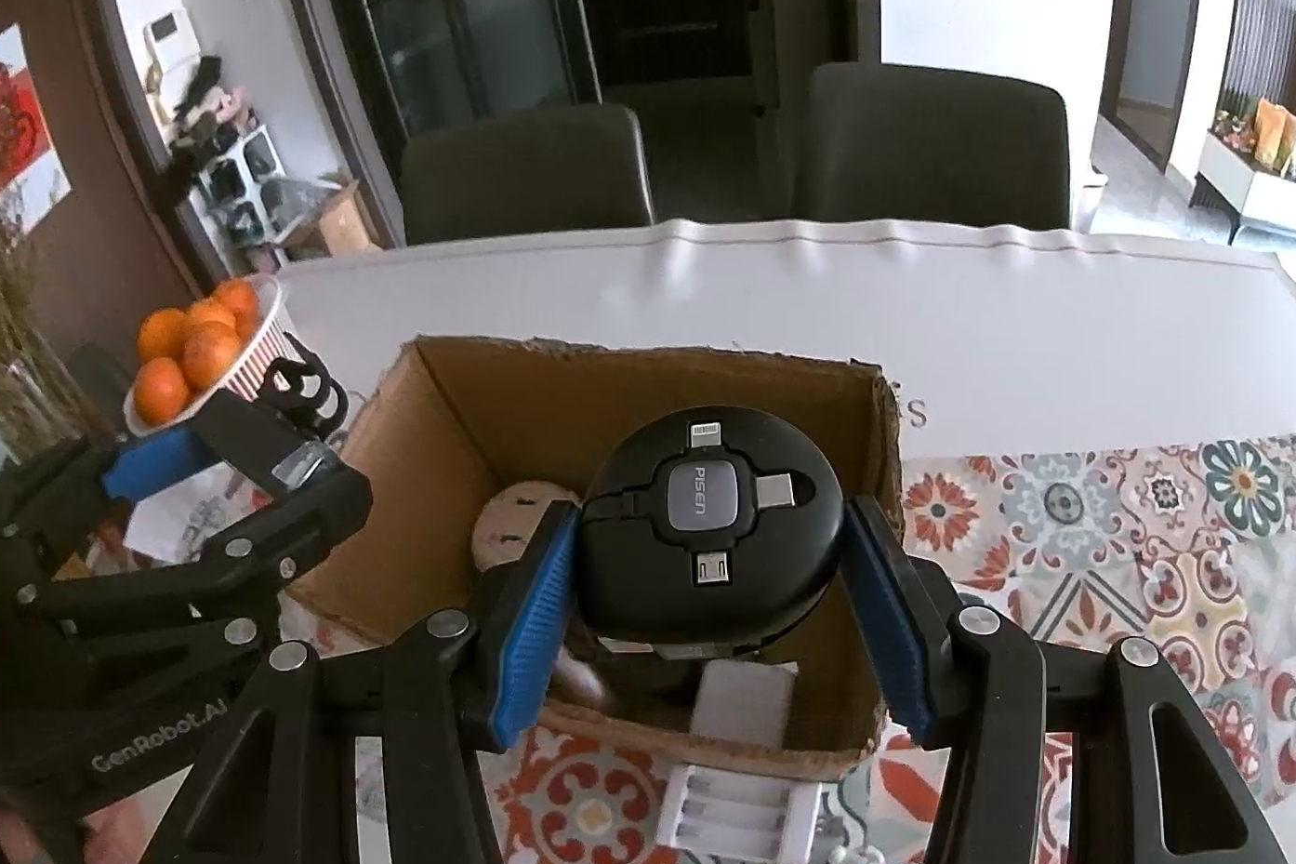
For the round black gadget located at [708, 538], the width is 50 millimeters.
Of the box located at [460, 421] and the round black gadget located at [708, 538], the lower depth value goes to the round black gadget.
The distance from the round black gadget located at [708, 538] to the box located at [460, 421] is 251 millimeters.
